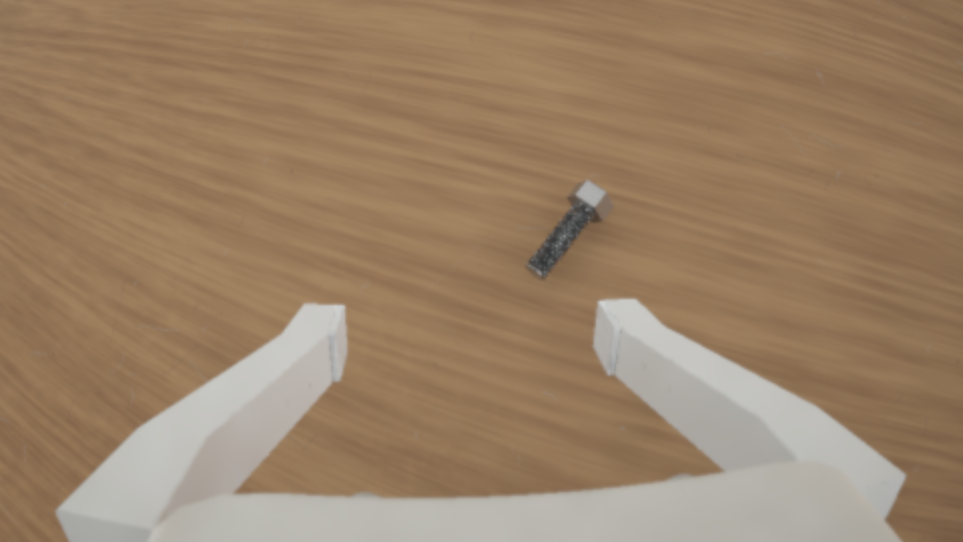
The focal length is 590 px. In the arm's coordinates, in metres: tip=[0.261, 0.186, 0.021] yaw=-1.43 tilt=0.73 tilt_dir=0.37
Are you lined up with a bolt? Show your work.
Bolt: pixel (572, 225)
Spot straight below the gripper: (488, 353)
Gap right in the picture ≈ 0.029 m
Gap up in the picture ≈ 0.035 m
Picture right, in the arm's axes = (cos(yaw), sin(yaw)) = (cos(-1.43), sin(-1.43)) = (0.140, -0.990)
Picture up, in the arm's axes = (-sin(yaw), cos(yaw)) = (0.990, 0.140)
Move = gap right × picture right + gap up × picture up = 0.029 × (0.140, -0.990) + 0.035 × (0.990, 0.140) = (0.039, -0.024) m
New position = tip + move = (0.261, 0.186) + (0.039, -0.024) = (0.300, 0.162) m
Length of the move = √(0.039² + (-0.024)²) = 0.046 m
Lined up (within 0.02 m)? 0.046 ≥ 0.02, so no
